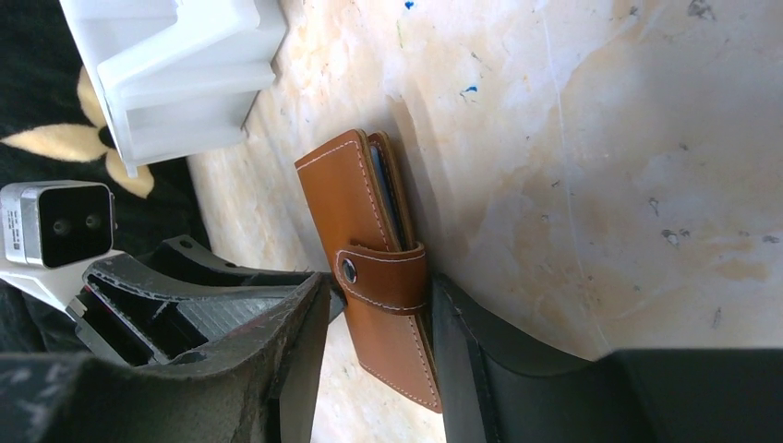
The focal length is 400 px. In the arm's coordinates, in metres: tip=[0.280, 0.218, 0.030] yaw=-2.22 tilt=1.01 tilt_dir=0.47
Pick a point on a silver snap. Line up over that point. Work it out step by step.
Silver snap: at (349, 269)
Going straight down, the gripper lands at: (381, 279)
Gap right in the picture ≈ -0.011 m
Gap up in the picture ≈ 0.002 m
Picture right, in the arm's axes = (cos(yaw), sin(yaw)) = (cos(-2.22), sin(-2.22)) = (-0.605, -0.797)
Picture up, in the arm's axes = (-sin(yaw), cos(yaw)) = (0.797, -0.605)
Move = gap right · picture right + gap up · picture up = -0.011 · (-0.605, -0.797) + 0.002 · (0.797, -0.605) = (0.008, 0.008) m
Target = tip + move = (0.280, 0.218) + (0.008, 0.008) = (0.288, 0.226) m
Length of the move = √(0.008² + 0.008²) = 0.011 m
Lined up before the move (within 0.02 m)? 0.011 < 0.02, so yes
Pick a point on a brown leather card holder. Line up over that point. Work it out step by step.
Brown leather card holder: at (349, 173)
Going straight down, the gripper lands at: (381, 279)
Gap right in the picture ≈ -0.017 m
Gap up in the picture ≈ 0.037 m
Picture right, in the arm's axes = (cos(yaw), sin(yaw)) = (cos(-2.22), sin(-2.22)) = (-0.605, -0.797)
Picture up, in the arm's axes = (-sin(yaw), cos(yaw)) = (0.797, -0.605)
Move = gap right · picture right + gap up · picture up = -0.017 · (-0.605, -0.797) + 0.037 · (0.797, -0.605) = (0.040, -0.009) m
Target = tip + move = (0.280, 0.218) + (0.040, -0.009) = (0.320, 0.209) m
Length of the move = √(0.040² + (-0.009)²) = 0.041 m
Lined up before the move (within 0.02 m)? 0.041 ≥ 0.02, so no
